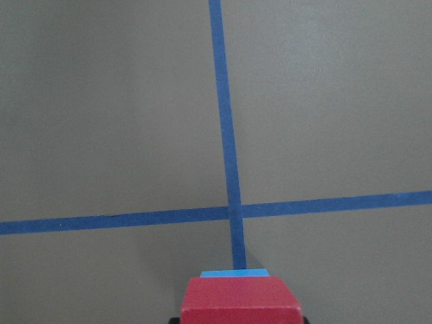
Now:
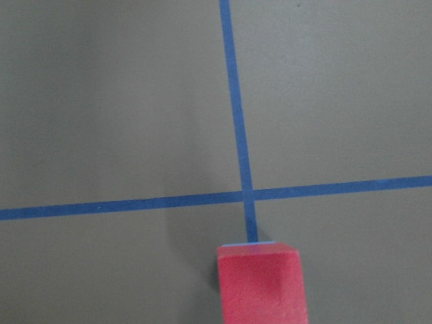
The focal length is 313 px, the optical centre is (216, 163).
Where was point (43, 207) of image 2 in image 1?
out of view
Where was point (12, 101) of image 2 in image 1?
out of view
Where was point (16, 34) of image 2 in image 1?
out of view
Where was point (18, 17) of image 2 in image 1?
out of view
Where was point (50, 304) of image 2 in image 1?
out of view
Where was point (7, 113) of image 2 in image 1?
out of view
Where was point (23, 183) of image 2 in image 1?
out of view
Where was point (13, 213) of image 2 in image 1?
out of view
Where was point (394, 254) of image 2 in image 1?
out of view
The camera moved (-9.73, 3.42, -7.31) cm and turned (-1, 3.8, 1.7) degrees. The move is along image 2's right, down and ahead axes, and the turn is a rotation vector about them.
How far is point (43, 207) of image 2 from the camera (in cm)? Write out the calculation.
In image 1: out of view, so can't triangulate
Depth by eye ≈ 30.3 cm
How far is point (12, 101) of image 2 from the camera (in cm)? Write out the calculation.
In image 1: out of view, so can't triangulate
Depth by eye ≈ 31.5 cm
